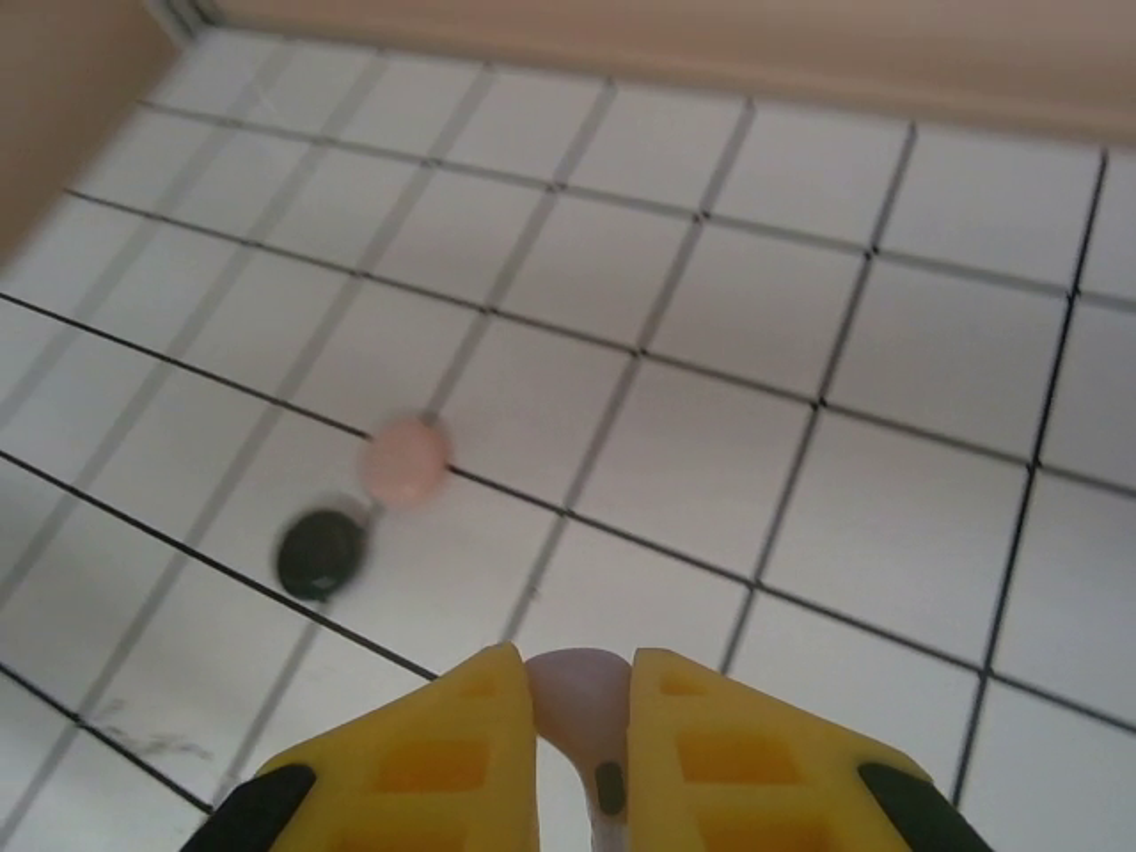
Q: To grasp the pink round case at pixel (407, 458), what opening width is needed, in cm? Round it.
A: Around 5 cm across.
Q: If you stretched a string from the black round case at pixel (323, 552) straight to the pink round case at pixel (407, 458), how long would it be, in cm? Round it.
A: That's roughly 6 cm.
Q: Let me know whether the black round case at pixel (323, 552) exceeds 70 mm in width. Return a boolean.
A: False
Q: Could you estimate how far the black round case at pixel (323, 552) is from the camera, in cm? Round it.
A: That's 36 cm.
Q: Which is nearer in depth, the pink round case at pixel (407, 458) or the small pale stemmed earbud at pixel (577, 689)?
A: Should be the small pale stemmed earbud.
